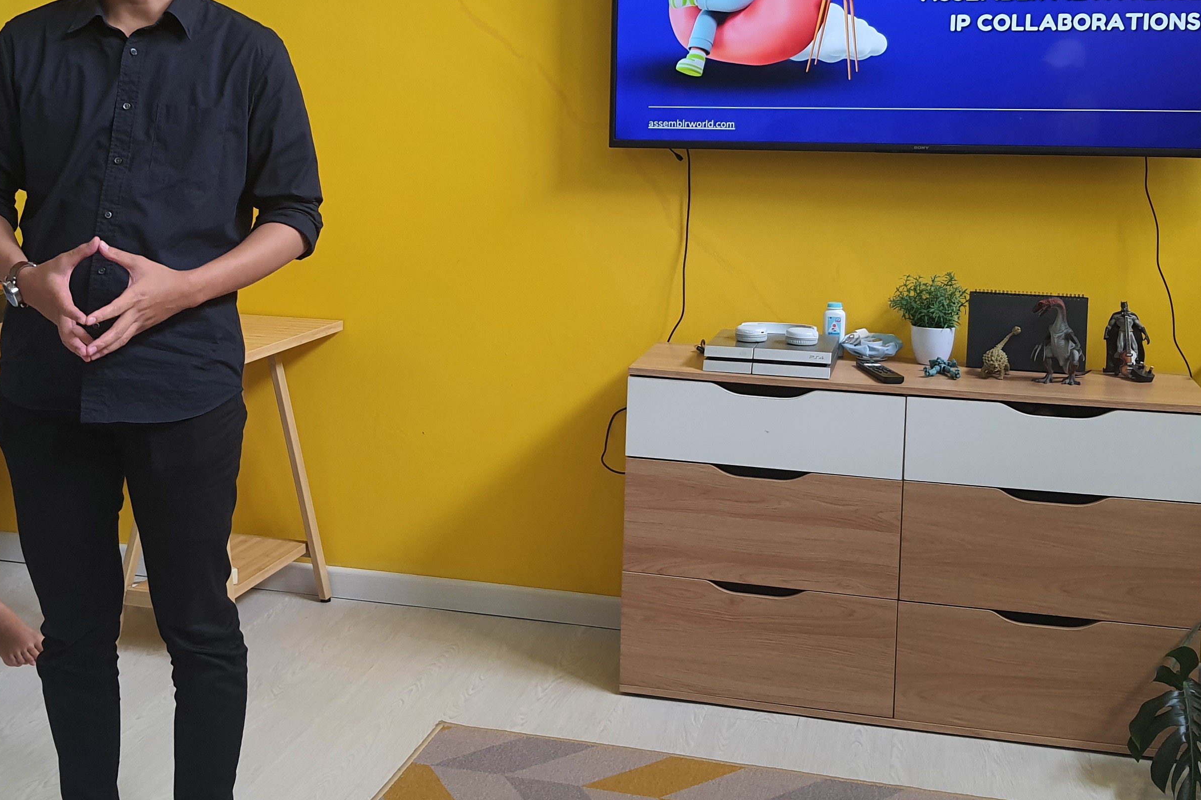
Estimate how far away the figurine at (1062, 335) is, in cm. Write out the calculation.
Edge pixels: (1049, 296), (1049, 383)
True size ~ 18.9 cm
Apparent size = 383 - 296 = 87 px
Focal length ~ 1510 px
Distance from the camera = focal length * true size / apparent size = 1510 * 18.9 / 87 = 328.0 cm
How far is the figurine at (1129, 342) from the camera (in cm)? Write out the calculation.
Edge pixels: (1127, 302), (1127, 379)
True size ~ 16.8 cm
Apparent size = 379 - 302 = 77 px
Distance from the camera = focal length * true size / apparent size = 1510 * 16.8 / 77 = 329.5 cm
